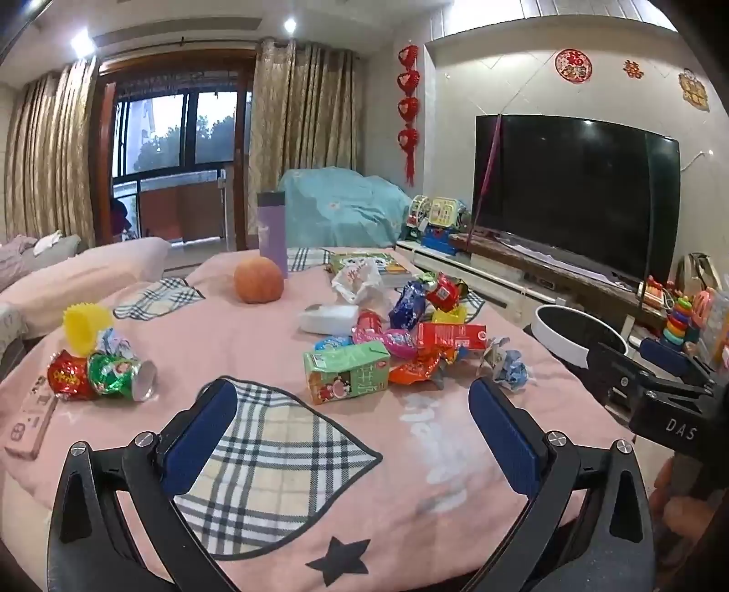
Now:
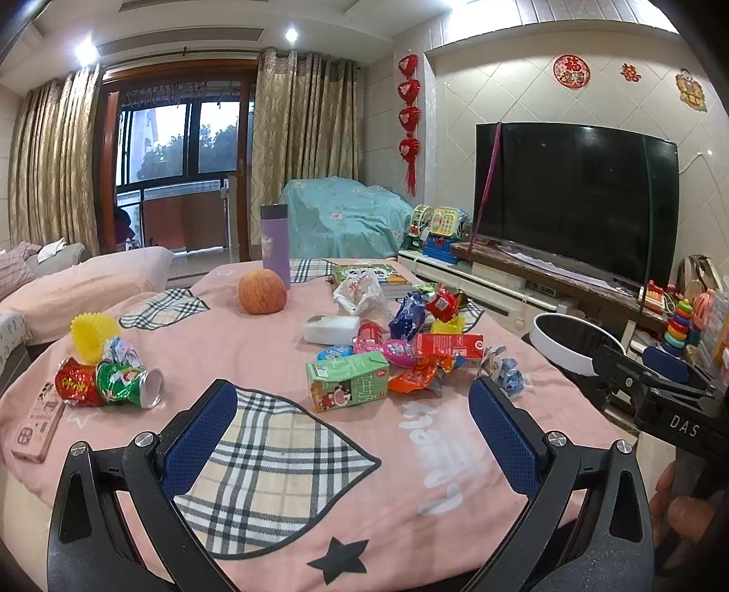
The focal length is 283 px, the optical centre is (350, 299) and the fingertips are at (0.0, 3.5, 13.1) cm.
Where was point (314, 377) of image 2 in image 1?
[312, 367]
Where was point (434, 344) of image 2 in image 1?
[436, 333]
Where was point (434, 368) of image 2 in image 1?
[436, 359]
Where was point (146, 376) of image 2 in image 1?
[138, 368]
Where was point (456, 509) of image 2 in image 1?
[458, 508]
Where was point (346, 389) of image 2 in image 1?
[346, 380]
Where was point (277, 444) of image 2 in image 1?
[273, 438]
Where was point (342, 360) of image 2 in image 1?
[341, 350]
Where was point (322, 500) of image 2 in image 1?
[321, 498]
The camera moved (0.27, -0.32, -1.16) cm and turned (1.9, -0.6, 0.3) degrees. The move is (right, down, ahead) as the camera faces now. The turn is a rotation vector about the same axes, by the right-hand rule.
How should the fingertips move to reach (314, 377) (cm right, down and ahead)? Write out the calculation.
In image 1: (312, 367)
Lens distortion: small
Corrected for the turn = (312, 367) rotated by (-1.9, 0.6, -0.3) degrees = (315, 377)
Disparity in x = 315 - 314 = 1 px, too small to triangulate
Estimated depth ≈ 26.9 cm
Right of the camera ≈ -3.5 cm
Down from the camera ≈ 7.6 cm
From the fingertips = (right, down, depth) - fingertips = (-3.5, 7.6, 26.9) - (0.0, 3.5, 13.1) = (-3.5, 4.1, 13.8) cm
Is that point where the fingertips would close? no
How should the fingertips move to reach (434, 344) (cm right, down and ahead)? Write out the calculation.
In image 1: (436, 333)
Lens distortion: small
Corrected for the turn = (436, 333) rotated by (-1.9, 0.6, -0.3) degrees = (440, 342)
Disparity in x = 440 - 434 = 6 px, too small to triangulate
Estimated depth ≈ 32.9 cm
Right of the camera ≈ 10.2 cm
Down from the camera ≈ 5.4 cm
From the fingertips = (right, down, depth) - fingertips = (10.2, 5.4, 32.9) - (0.0, 3.5, 13.1) = (10.2, 1.9, 19.8) cm
Is that point where the fingertips would close? no
